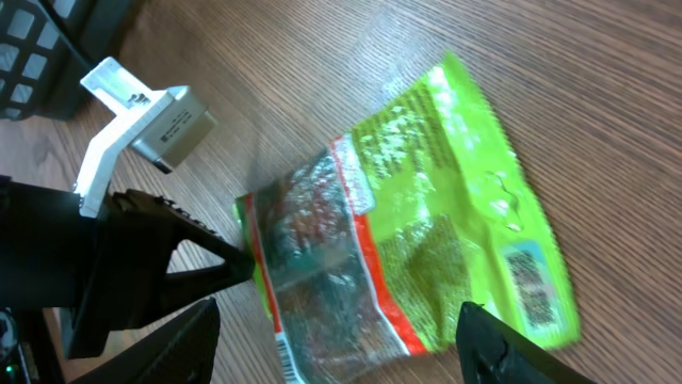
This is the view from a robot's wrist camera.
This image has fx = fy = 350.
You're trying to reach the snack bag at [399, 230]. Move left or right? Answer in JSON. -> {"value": "right"}
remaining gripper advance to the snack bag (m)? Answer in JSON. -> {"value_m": 0.087}
